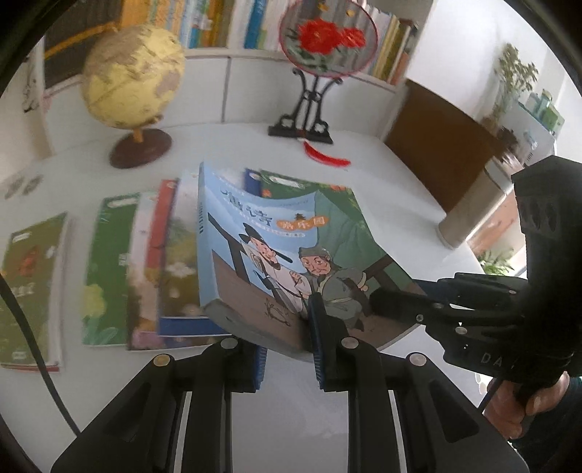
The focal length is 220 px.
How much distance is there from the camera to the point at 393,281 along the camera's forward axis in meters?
0.160

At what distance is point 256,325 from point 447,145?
0.608 m

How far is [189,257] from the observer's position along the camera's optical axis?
21.9 centimetres

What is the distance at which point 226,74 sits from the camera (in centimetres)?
37.6

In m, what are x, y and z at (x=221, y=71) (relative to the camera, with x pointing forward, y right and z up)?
(0.365, -0.146, 0.371)

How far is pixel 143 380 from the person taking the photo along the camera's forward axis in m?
0.055

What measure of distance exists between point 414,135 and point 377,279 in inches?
22.77

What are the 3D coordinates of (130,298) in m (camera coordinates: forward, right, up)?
(0.187, -0.167, -0.059)

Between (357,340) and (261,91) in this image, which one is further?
(261,91)

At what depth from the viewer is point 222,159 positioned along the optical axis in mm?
373

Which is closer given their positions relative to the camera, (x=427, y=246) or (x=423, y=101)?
(x=427, y=246)

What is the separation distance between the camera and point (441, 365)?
21.7 centimetres

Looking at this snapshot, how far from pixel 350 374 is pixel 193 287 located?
0.175m

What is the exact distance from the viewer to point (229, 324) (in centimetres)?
7.4

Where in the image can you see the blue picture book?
(276,255)

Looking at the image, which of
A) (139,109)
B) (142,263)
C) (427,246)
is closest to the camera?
(142,263)

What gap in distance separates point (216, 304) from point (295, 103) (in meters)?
0.557

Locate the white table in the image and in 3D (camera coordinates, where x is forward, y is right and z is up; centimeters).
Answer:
(382, 175), at (47.0, 21.7, 15.6)

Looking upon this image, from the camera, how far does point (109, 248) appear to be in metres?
0.214
